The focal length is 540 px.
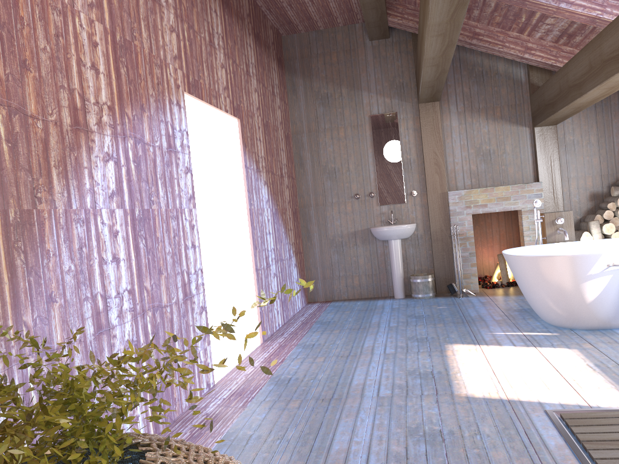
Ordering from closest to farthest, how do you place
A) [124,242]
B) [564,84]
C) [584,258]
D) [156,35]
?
[124,242] < [156,35] < [584,258] < [564,84]

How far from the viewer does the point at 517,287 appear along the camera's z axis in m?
6.83

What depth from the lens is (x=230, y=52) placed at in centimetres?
502

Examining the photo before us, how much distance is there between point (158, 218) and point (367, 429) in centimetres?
174

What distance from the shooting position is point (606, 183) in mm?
6604

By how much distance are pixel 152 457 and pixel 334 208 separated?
6370 millimetres

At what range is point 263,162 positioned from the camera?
579 cm

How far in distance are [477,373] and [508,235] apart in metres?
4.85

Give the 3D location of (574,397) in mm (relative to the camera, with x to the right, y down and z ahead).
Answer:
(1473, 919, 2980)

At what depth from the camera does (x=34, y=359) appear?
7.10 feet

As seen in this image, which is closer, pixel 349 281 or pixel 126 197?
pixel 126 197

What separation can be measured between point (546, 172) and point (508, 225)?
145 cm

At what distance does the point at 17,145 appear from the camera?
86.0 inches

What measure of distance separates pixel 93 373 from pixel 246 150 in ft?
14.0

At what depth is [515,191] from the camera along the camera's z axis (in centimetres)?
660

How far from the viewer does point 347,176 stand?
7170 mm

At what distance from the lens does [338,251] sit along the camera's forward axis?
7239 mm

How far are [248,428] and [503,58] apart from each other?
571 cm

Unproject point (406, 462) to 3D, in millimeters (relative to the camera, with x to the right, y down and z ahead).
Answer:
(437, 1038, 2412)

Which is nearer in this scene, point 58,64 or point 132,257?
point 58,64

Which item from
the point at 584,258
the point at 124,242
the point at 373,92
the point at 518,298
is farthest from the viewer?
the point at 373,92

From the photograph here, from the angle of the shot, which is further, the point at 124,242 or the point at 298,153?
the point at 298,153

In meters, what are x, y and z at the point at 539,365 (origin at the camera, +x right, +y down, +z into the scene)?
(1.54, 0.90, 3.59)
